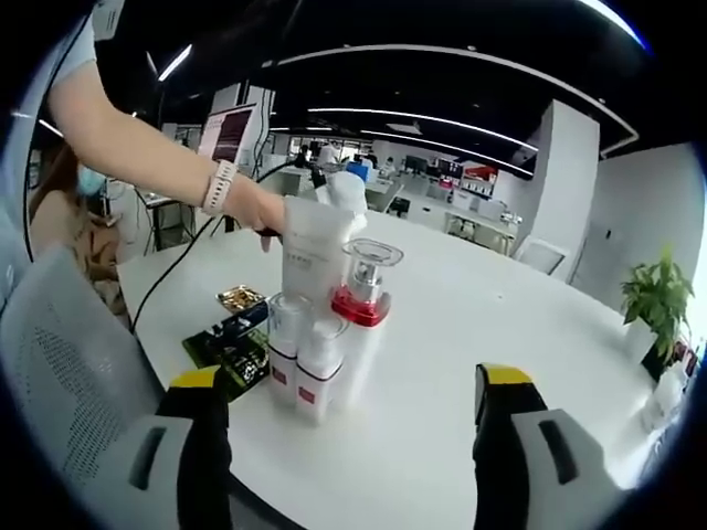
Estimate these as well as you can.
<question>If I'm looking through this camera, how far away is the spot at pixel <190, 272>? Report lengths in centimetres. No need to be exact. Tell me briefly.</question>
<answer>Its depth is about 37 centimeters.</answer>
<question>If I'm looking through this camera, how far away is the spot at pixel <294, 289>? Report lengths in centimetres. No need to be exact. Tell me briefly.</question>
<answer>Its depth is about 18 centimeters.</answer>
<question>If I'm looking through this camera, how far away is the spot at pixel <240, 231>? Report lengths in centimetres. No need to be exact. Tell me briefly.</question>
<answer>Its depth is about 61 centimeters.</answer>
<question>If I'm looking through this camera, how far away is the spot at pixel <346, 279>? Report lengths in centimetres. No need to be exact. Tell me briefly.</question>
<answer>Its depth is about 16 centimeters.</answer>
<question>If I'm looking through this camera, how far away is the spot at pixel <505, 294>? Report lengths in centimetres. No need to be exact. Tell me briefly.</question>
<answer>Its depth is about 53 centimeters.</answer>
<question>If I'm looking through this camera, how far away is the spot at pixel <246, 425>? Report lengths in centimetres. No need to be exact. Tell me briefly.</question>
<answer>Its depth is about 16 centimeters.</answer>
